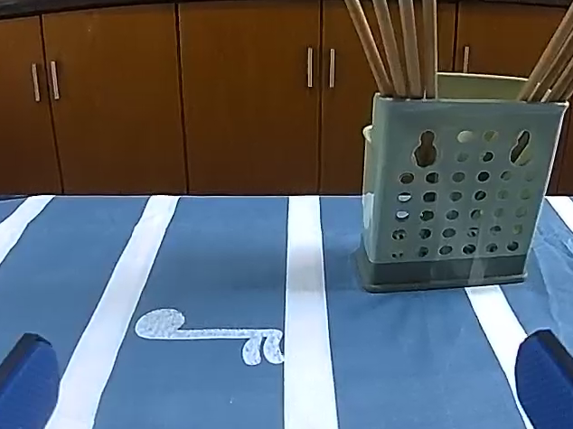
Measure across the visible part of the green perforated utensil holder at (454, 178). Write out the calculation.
Real span ≈ 15.7 cm
Edges: (453, 286), (469, 74)
Span in the image = √((469 − 453)² + (286 − 74)²) = 213 px
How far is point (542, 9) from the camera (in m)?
1.45
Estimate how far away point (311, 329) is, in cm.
35.6
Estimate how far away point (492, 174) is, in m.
0.36
